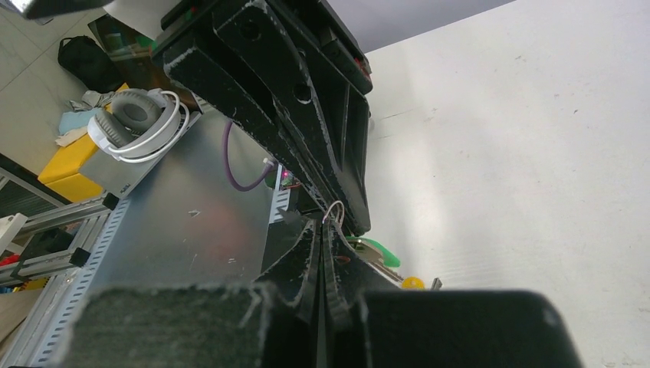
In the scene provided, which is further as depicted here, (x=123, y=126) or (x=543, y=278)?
(x=123, y=126)

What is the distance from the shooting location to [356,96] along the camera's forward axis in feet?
0.590

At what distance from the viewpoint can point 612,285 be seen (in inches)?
10.47

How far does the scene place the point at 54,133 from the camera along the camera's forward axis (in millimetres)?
2210

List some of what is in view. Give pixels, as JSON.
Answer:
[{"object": "yellow tag", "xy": [412, 283]}]

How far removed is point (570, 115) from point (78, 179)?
7.603 feet

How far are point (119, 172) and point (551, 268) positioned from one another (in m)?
0.745

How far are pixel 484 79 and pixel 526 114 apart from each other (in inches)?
3.72

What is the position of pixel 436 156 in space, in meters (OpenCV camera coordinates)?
(0.140, -0.038, 0.418)

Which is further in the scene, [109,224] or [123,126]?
[123,126]

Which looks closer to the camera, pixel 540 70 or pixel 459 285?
pixel 459 285

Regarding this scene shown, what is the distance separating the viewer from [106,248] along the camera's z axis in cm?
58.0

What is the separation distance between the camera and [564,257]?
292mm

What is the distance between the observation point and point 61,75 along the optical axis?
232.7 cm

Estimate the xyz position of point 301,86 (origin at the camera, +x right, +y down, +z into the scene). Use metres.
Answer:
(-0.010, -0.042, 0.137)

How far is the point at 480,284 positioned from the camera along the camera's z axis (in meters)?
0.306

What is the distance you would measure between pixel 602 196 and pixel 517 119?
0.440ft

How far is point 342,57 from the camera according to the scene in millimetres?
164
